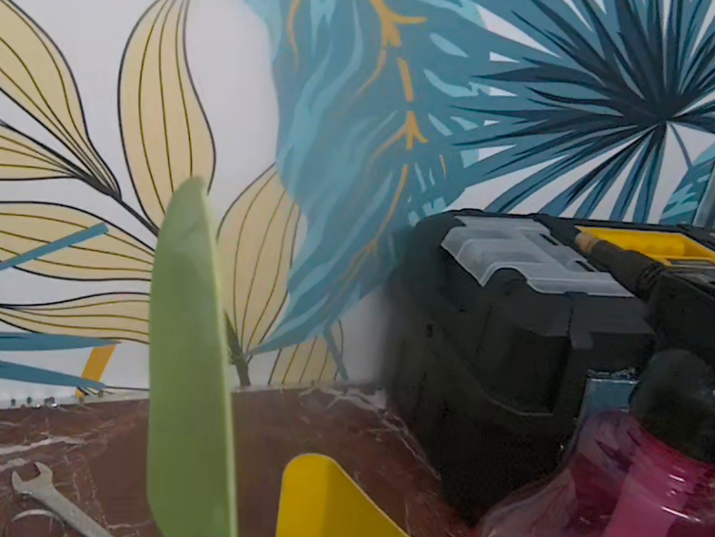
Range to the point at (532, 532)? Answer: 15.6 inches
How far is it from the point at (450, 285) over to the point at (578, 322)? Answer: 4.1 inches
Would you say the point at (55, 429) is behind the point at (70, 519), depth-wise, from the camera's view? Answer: yes
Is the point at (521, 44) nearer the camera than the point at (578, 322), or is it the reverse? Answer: the point at (578, 322)
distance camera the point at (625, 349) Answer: 19.7 inches
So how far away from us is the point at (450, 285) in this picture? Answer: 21.7 inches
